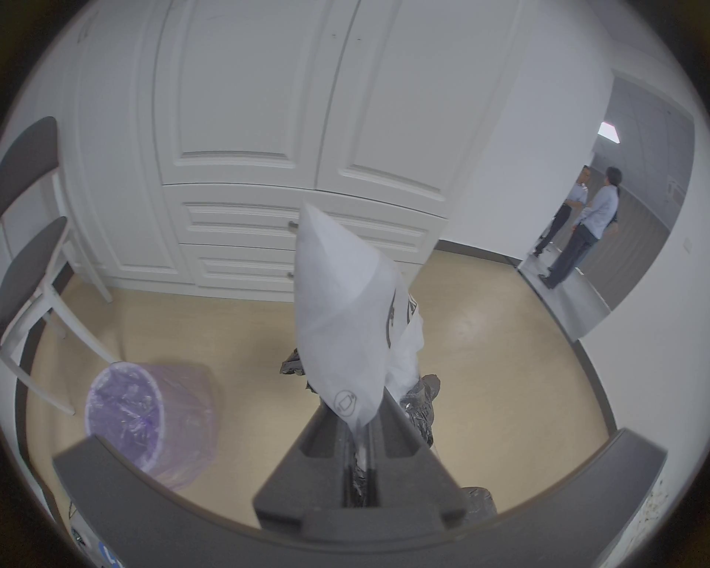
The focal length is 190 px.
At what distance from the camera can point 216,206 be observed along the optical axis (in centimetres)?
39.1

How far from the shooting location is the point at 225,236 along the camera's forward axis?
45.5 centimetres

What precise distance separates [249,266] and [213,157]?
325 millimetres

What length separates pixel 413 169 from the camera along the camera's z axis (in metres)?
0.413

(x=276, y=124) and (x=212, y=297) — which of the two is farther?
(x=212, y=297)

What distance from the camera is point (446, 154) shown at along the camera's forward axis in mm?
386

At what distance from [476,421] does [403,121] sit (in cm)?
94.7

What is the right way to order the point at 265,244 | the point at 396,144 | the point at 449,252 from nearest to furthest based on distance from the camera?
the point at 396,144
the point at 265,244
the point at 449,252

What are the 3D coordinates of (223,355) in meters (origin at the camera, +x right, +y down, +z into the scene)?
(-0.415, 0.222, 0.512)

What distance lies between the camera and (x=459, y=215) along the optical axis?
3.898 ft

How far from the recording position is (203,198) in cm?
36.8

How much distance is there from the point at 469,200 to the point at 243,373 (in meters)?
1.503

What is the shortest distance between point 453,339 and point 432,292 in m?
0.289

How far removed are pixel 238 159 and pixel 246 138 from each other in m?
0.049

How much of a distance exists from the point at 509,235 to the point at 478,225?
1.402ft

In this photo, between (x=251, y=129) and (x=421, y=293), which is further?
(x=421, y=293)

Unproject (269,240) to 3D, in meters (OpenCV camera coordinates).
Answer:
(-0.233, -0.120, 0.493)

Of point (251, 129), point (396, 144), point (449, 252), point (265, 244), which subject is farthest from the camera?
point (449, 252)

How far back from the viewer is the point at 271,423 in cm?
42.5

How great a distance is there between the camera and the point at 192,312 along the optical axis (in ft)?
1.866

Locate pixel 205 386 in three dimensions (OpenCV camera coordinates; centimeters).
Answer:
(-43.6, 29.9, 43.1)

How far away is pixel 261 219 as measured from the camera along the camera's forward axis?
44.4 cm

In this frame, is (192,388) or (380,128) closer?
(380,128)
